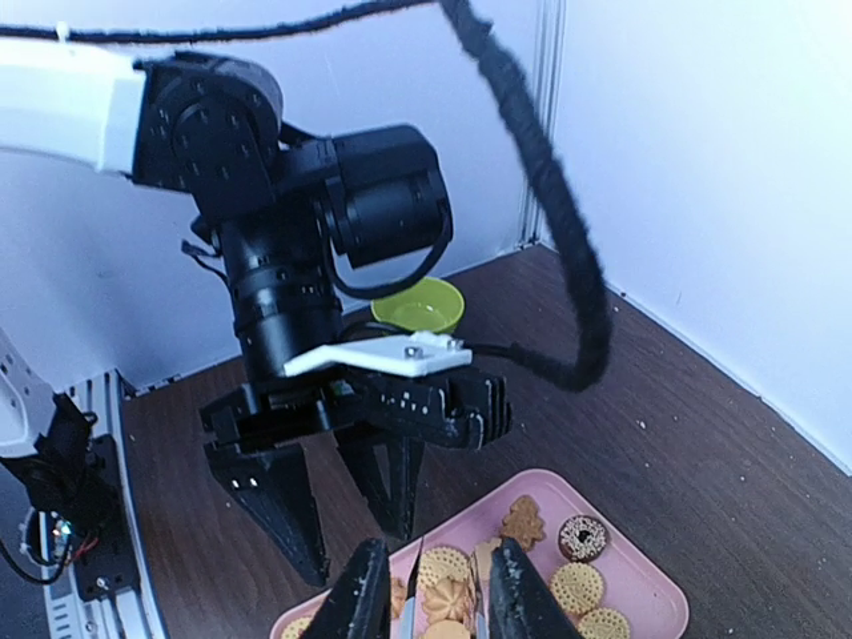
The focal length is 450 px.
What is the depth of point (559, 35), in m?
0.590
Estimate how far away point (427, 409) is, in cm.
15.3
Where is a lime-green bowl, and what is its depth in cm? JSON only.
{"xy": [430, 305], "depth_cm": 59.3}
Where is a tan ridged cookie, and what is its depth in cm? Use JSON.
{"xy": [575, 585], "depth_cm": 32.1}
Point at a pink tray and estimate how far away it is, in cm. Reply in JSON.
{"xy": [655, 606], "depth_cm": 30.5}
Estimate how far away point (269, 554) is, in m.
0.351
